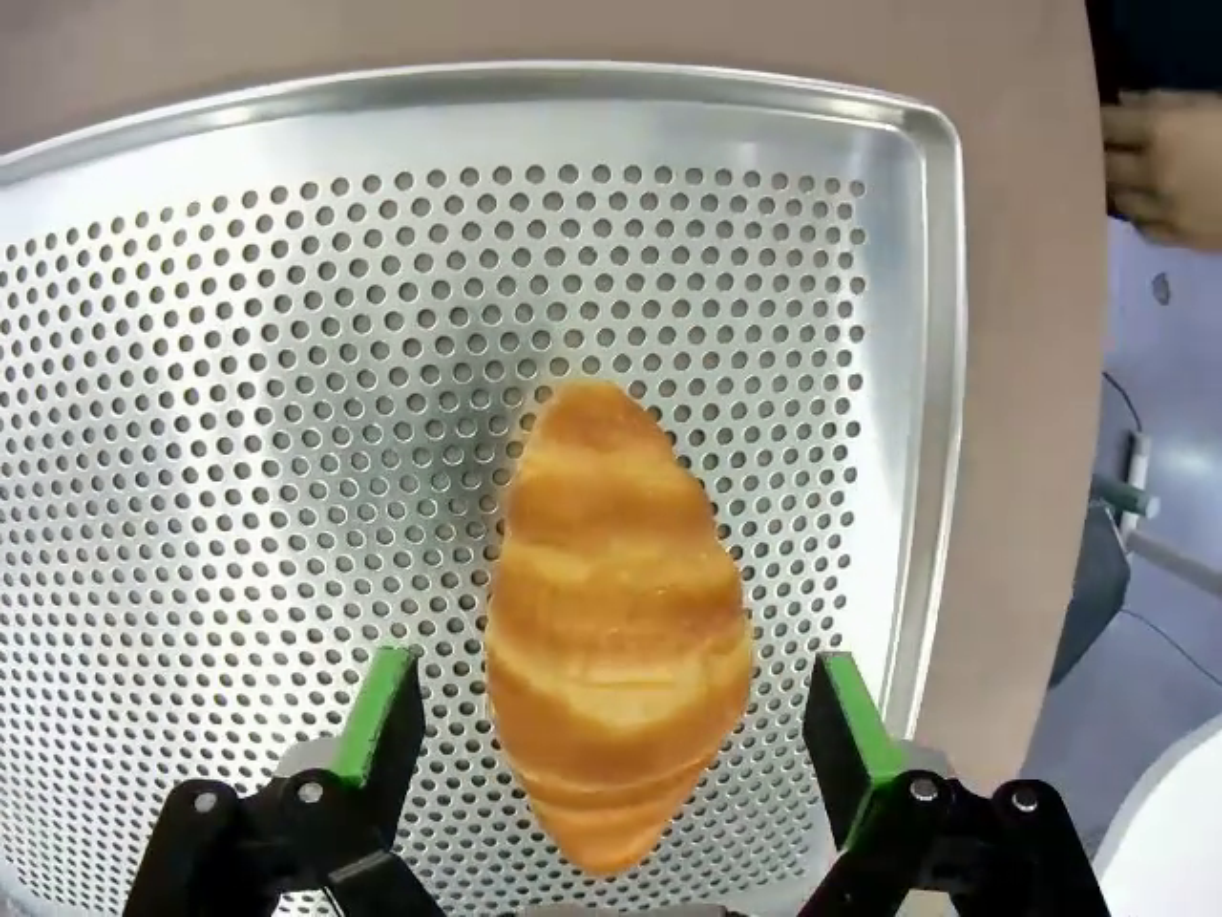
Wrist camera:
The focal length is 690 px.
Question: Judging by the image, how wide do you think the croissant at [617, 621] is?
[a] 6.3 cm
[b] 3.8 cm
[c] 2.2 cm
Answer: [a]

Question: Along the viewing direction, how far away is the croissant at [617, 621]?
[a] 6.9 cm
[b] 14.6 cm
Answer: [b]

